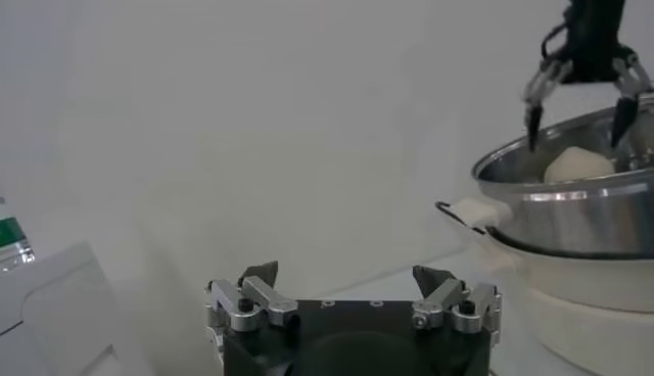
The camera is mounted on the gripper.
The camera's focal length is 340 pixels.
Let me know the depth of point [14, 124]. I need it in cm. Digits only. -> 68.9
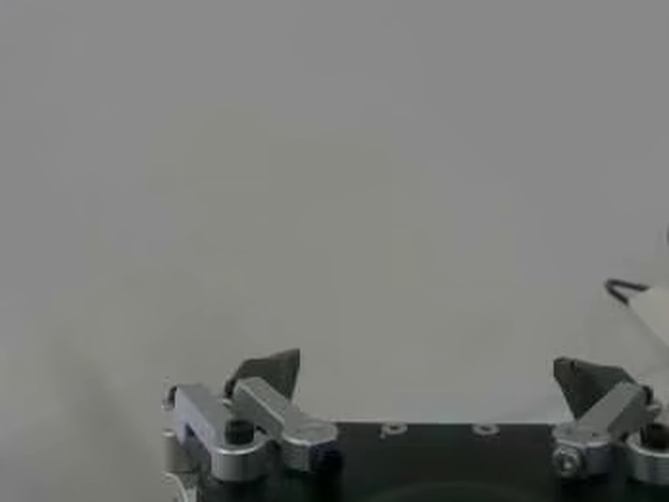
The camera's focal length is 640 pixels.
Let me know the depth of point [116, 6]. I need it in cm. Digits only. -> 68.8
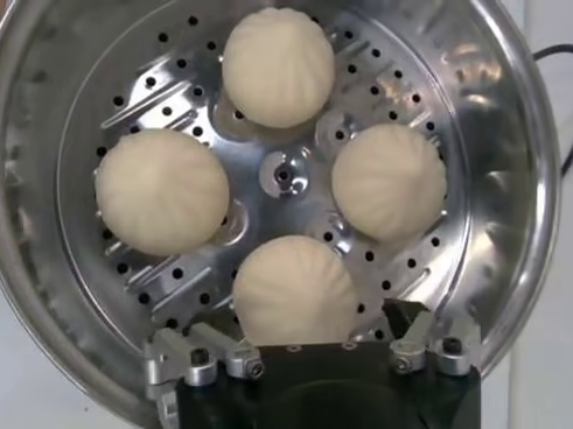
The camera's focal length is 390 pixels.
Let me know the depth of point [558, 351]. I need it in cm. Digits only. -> 35.7
